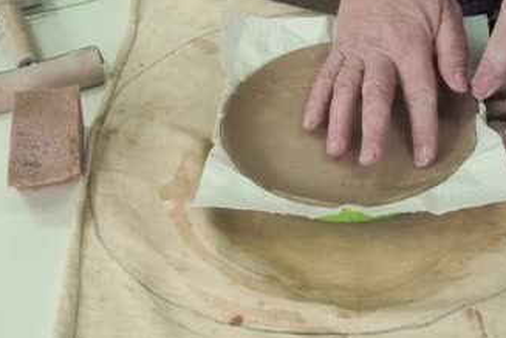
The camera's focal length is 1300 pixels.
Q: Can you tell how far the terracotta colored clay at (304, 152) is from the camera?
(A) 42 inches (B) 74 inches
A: A
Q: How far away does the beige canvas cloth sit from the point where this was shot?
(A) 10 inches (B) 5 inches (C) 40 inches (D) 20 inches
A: C
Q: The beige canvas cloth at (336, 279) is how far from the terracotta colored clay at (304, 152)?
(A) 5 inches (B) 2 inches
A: A
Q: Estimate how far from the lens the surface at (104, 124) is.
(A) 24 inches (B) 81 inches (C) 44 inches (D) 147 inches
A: C
